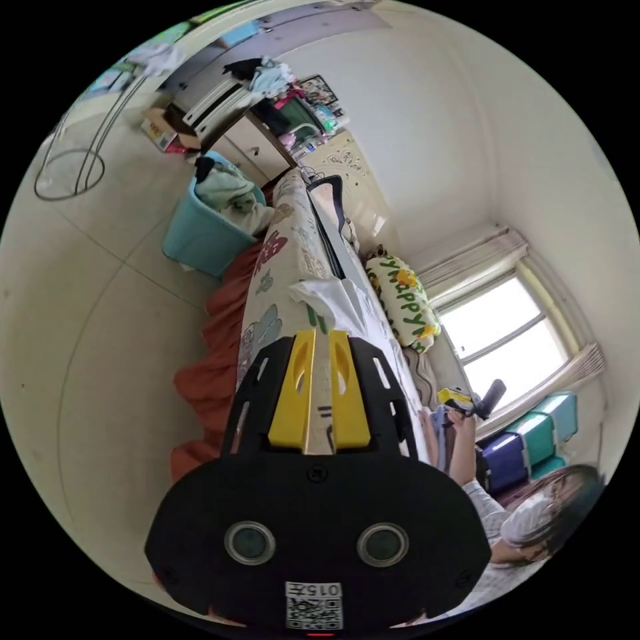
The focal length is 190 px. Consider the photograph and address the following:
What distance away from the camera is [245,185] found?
1.814 feet

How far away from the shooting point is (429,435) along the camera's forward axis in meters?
0.689

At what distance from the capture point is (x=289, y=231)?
1.457 ft

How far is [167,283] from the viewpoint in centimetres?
52.0

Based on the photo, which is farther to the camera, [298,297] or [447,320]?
[447,320]

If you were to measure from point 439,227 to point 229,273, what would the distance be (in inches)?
111.50

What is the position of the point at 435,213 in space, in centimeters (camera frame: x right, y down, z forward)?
(154.9, -153.0, 200.0)

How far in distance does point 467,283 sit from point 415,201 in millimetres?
1252

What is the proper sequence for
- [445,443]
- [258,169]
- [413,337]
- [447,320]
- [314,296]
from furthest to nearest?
[447,320], [413,337], [258,169], [445,443], [314,296]

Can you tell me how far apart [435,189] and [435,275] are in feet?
3.754

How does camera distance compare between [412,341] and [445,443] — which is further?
[412,341]

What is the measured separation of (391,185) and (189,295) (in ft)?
7.471

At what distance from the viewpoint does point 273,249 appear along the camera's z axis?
41.3cm

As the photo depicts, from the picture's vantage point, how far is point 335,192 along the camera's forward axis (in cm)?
121.5

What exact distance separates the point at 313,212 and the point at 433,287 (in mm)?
2042

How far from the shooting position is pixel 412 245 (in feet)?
7.883

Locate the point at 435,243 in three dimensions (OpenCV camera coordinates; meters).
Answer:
(1.750, -1.260, 2.391)

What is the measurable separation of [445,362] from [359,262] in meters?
1.506

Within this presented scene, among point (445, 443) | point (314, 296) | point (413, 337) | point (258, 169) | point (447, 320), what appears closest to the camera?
point (314, 296)

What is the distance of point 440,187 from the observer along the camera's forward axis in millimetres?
1707

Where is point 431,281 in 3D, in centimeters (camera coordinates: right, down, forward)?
(146.8, -59.5, 221.5)

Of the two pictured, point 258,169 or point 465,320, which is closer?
point 258,169

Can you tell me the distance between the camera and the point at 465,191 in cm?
168.9
